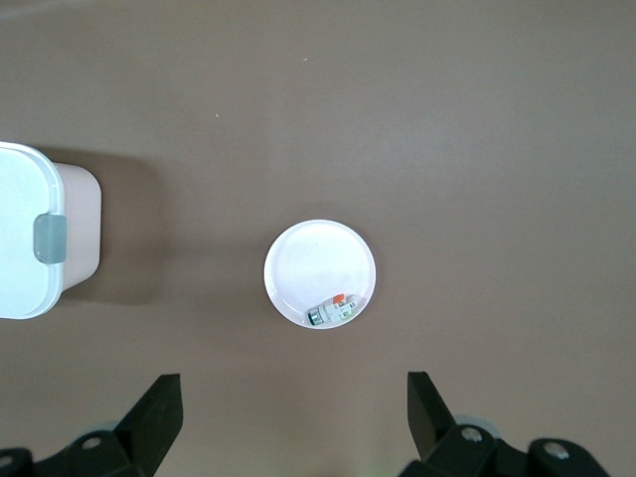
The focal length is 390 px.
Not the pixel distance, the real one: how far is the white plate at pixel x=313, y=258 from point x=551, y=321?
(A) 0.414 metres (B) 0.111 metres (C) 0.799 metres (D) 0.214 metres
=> (A)
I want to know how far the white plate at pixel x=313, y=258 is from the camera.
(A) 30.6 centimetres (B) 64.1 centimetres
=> (B)
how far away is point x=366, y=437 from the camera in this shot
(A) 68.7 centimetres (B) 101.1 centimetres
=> (A)
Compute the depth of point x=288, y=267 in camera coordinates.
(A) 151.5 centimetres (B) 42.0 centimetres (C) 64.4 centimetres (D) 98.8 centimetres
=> (C)
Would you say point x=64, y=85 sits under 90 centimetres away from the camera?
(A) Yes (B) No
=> (A)
